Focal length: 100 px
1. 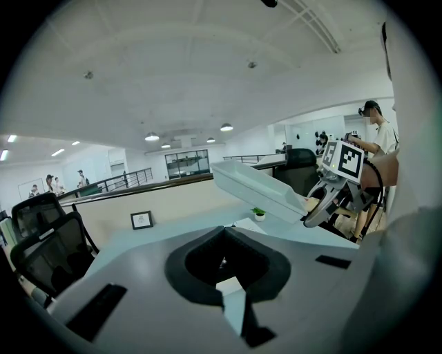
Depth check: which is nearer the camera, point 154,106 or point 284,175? Point 284,175.
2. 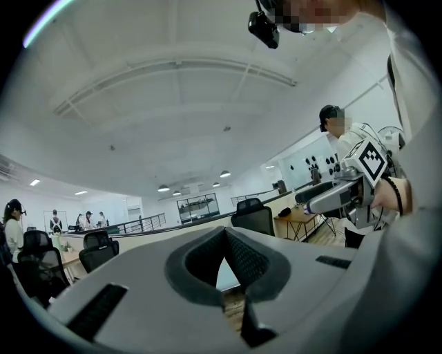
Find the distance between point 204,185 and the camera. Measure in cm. 646.5cm.
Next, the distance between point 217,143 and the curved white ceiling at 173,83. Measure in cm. 288.5cm.
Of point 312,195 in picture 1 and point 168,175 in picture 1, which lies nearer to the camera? Point 312,195 in picture 1.
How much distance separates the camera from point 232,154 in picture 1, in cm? 616.8cm.
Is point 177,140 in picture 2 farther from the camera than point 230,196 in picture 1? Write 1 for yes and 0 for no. 1
